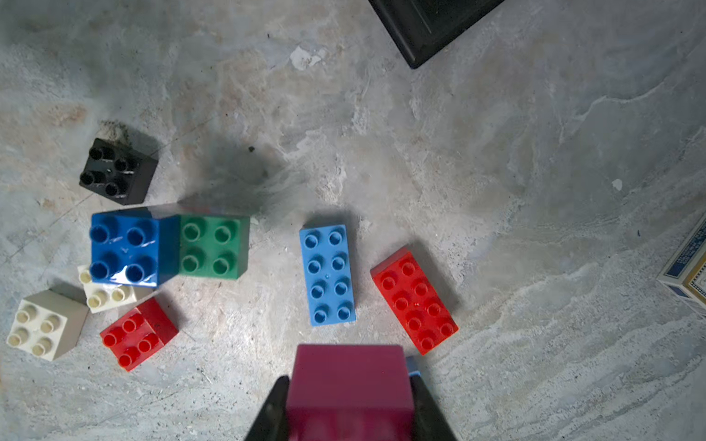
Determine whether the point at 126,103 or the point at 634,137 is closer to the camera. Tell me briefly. The point at 126,103, by the look of it.
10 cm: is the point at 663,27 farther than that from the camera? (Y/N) Y
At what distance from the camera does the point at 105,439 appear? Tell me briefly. About 23.2 cm from the camera.
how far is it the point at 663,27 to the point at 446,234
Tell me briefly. Estimated: 21.3 cm.
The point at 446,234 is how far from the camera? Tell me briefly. I'd estimate 23.3 cm.
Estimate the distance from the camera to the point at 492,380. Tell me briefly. 24.5 cm.
